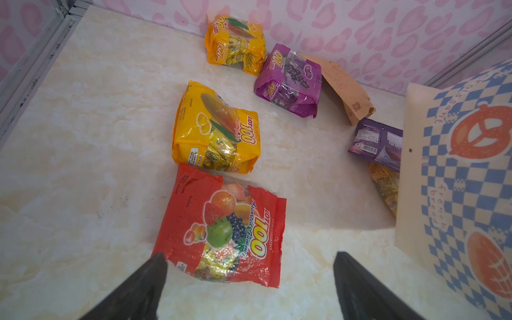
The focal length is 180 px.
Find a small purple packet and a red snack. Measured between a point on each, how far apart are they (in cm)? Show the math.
Small purple packet: pixel (288, 81), depth ~ 42.7 cm
Red snack: pixel (237, 254), depth ~ 24.0 cm
Difference across the image ~ 31.3 cm
Depth difference = 42.7 - 24.0 = 18.7 cm
Distance = sqrt(difference across the image**2 + depth difference**2) = sqrt(31.3**2 + 18.7**2) = 36.5 cm
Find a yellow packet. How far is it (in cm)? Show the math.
Position in the image: (216, 131)
Edges: (175, 120), (259, 136)
Span in pixels = sqrt((259 - 175)**2 + (136 - 120)**2) = 86 px
True span ~ 15.1 cm
Distance from the camera = focal length * true span / span in pixels = 180 * 15.1 / 86 = 31.6 cm
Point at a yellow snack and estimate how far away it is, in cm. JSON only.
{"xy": [384, 177], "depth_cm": 43.4}
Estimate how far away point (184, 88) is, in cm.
39.8
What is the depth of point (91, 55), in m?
0.362
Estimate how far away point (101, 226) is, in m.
0.252
